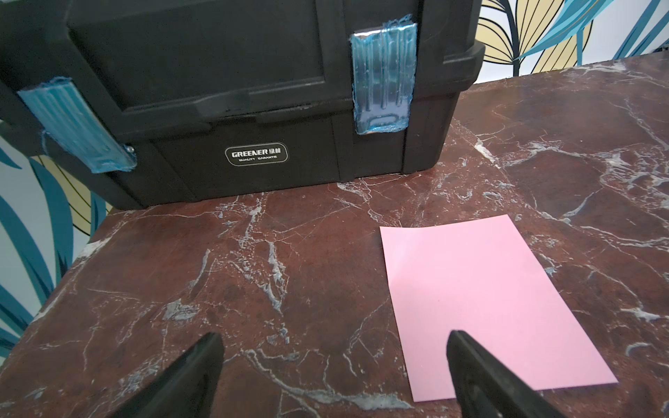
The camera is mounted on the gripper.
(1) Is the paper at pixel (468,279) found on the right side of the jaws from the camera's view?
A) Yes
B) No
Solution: A) Yes
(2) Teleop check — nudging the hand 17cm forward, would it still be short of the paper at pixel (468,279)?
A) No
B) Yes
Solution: A) No
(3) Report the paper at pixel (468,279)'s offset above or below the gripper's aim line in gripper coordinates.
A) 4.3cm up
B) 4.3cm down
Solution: B) 4.3cm down
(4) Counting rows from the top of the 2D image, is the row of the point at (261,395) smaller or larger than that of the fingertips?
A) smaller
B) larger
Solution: B) larger
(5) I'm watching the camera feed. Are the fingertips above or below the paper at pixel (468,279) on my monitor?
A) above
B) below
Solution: B) below
